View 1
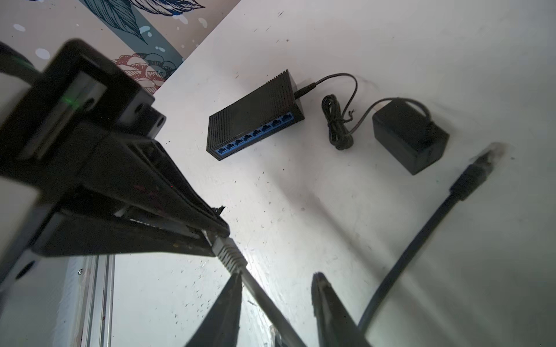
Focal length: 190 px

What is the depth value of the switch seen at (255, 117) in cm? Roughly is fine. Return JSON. {"result_cm": 25}
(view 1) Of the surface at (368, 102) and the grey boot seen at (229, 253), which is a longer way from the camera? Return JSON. {"result": "surface at (368, 102)"}
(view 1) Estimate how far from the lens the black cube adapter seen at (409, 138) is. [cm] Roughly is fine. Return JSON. {"result_cm": 14}
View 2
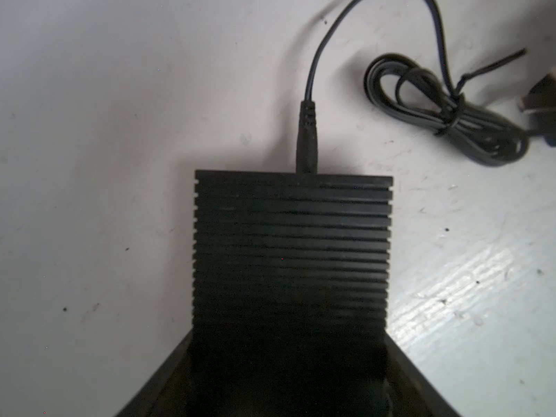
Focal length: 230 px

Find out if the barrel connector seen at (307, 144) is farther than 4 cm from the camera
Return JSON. {"result": true}
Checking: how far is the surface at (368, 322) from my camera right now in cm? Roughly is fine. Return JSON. {"result_cm": 7}
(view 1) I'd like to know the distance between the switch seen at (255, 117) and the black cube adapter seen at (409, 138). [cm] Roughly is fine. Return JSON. {"result_cm": 17}
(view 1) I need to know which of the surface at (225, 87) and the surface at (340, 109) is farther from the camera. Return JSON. {"result": "surface at (225, 87)"}
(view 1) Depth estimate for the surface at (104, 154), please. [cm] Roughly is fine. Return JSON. {"result_cm": 8}
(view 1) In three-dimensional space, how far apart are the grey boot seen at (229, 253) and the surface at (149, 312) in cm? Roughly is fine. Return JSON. {"result_cm": 21}
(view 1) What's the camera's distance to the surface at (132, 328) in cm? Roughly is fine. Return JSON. {"result_cm": 24}
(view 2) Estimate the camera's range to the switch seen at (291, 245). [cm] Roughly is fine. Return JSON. {"result_cm": 8}
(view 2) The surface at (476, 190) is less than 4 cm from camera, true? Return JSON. {"result": false}
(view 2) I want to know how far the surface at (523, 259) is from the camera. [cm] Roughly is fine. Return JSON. {"result_cm": 9}
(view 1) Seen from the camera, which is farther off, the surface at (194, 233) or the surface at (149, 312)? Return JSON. {"result": "surface at (149, 312)"}
